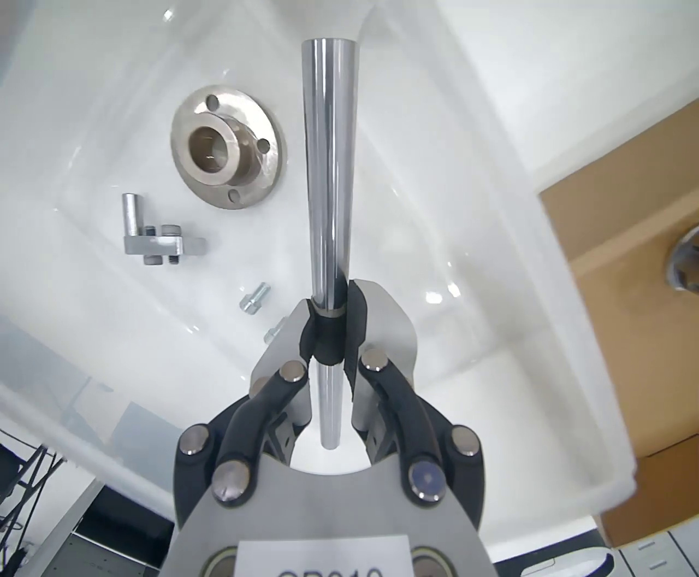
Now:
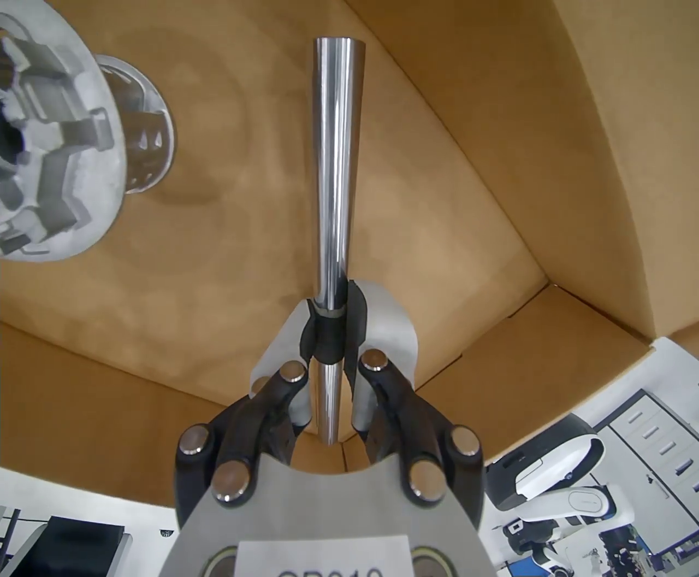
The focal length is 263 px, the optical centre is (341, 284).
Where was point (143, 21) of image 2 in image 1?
out of view
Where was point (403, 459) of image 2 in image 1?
on the gripper
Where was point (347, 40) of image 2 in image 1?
moved
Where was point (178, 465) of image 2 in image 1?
on the gripper
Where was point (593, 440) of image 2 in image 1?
[607, 557]
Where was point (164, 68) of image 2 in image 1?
out of view
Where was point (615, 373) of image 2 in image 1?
out of view
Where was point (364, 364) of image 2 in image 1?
on the gripper
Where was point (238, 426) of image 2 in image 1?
on the gripper
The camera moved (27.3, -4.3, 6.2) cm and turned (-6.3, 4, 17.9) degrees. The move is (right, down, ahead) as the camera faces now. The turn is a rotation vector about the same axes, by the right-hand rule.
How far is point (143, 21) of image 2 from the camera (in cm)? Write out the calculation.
Same point in image 1: out of view, so can't triangulate
Estimated depth: about 7.6 cm
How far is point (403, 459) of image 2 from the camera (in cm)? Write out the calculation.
Same point in image 1: it moves with the camera, so can't triangulate
Estimated depth: about 6.1 cm
